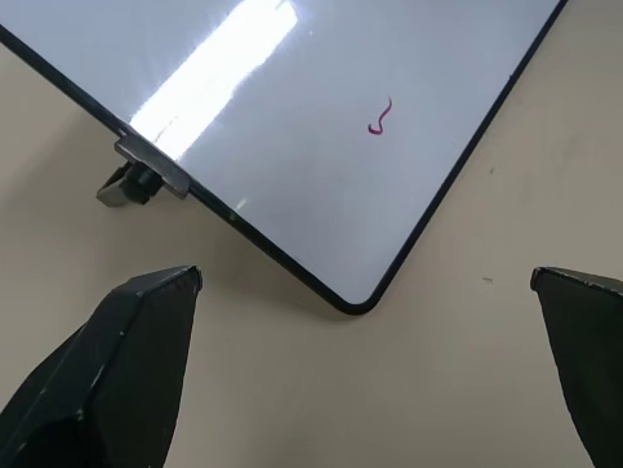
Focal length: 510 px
1. How far do you reckon point (226,68) is from point (574,253) in cm? Format: JSON
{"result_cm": 16.9}
2. Measure how far point (559,48) and point (71,355) are from each other. I need it in cm. Format: JSON
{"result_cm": 29.4}
3. I want the one farther from the camera, point (559,48) or point (71,355). Format: JSON
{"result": "point (559,48)"}
4. Need depth of point (314,249) from the camera. I need it in cm. Format: JSON
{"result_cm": 21.8}
5. What distance is point (348,103) from the camera at in cm? Format: JSON
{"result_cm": 23.0}
6. How far apart are point (348,103) and point (314,249) in real space, point to point in cm? Format: JSON
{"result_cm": 6.8}
7. What's the range from the camera to point (347,302) in cm? Format: JSON
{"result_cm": 22.0}
8. I want to know how far point (226,68) is from the camera. I need it in cm. Format: JSON
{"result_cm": 21.1}
